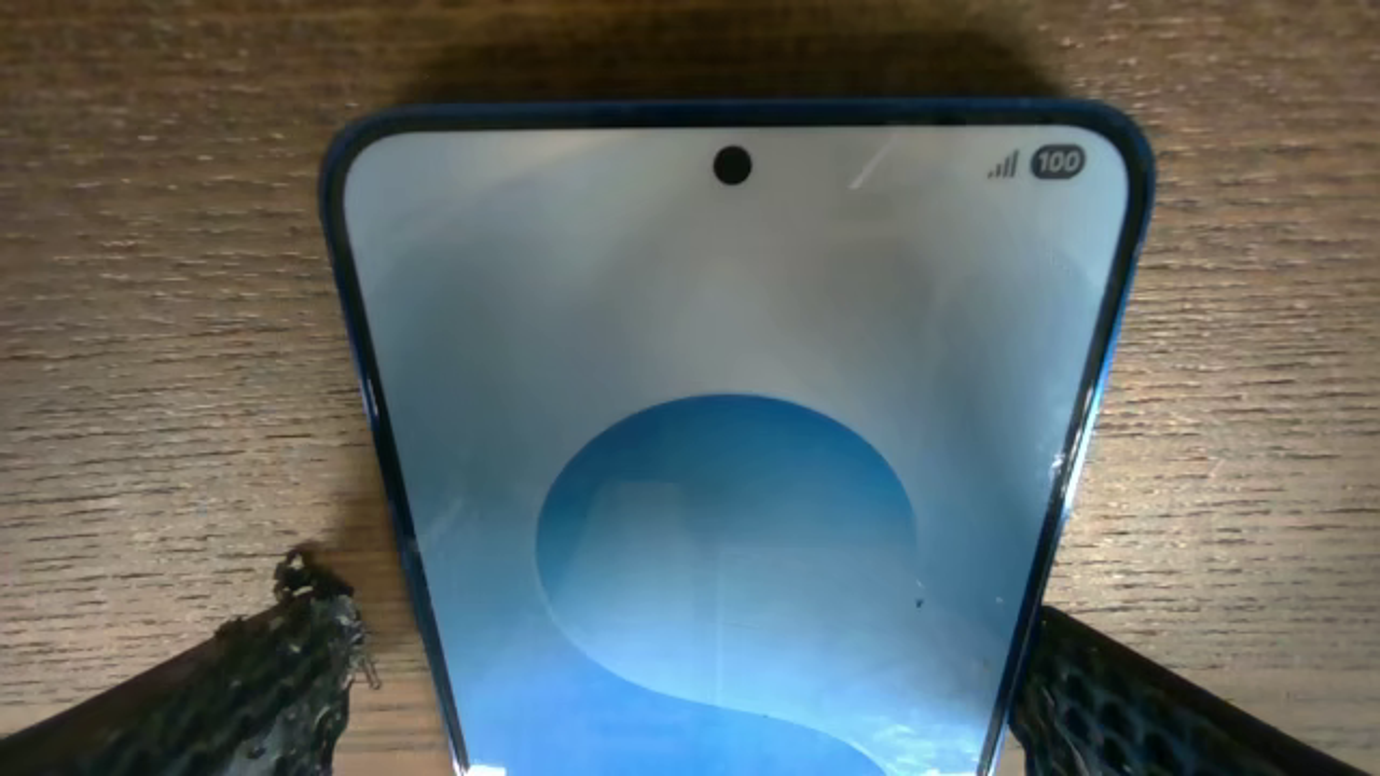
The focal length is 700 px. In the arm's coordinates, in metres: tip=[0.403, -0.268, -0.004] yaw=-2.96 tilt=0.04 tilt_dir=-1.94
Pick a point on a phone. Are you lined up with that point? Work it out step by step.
Phone: pixel (729, 320)
Spot straight below the gripper: (684, 637)
Gap right in the image ≈ 0.004 m
Gap up in the image ≈ 0.048 m
Image right, in the arm's axes = (cos(yaw), sin(yaw)) = (cos(-2.96), sin(-2.96)) = (-0.984, -0.181)
Image up, in the arm's axes = (-sin(yaw), cos(yaw)) = (0.181, -0.984)
Move = gap right × image right + gap up × image up = 0.004 × (-0.984, -0.181) + 0.048 × (0.181, -0.984) = (0.005, -0.048) m
Goal = tip + move = (0.403, -0.268) + (0.005, -0.048) = (0.408, -0.316) m
Distance to move = √(0.005² + (-0.048)²) = 0.048 m
Lined up (within 0.02 m)? 0.048 ≥ 0.02, so no
